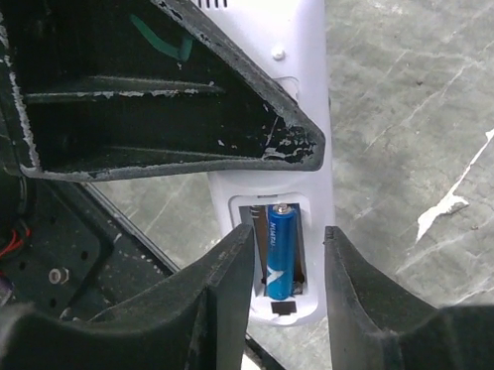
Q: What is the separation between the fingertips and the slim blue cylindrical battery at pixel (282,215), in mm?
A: About 6 millimetres.
